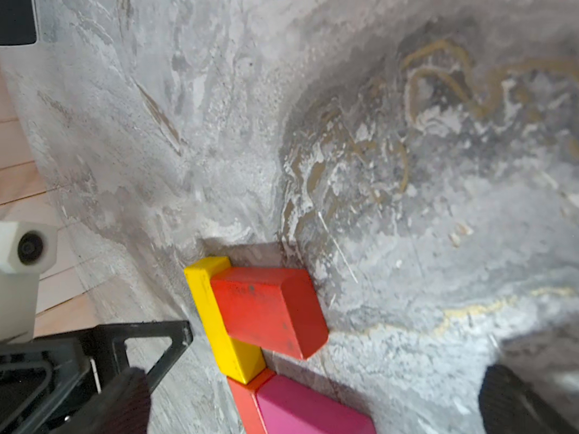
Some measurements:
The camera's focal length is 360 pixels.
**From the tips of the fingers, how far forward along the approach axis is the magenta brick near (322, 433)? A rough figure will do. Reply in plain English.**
24 mm in the pointing direction.

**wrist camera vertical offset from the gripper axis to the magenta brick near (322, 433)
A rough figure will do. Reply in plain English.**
You need 58 mm down.

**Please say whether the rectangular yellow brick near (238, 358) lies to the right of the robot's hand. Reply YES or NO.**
NO.

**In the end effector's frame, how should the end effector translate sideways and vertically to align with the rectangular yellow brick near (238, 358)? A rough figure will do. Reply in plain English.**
It's 41 mm left and 67 mm down.

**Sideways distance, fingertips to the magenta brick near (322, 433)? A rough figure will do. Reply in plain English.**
It's 1 mm right.

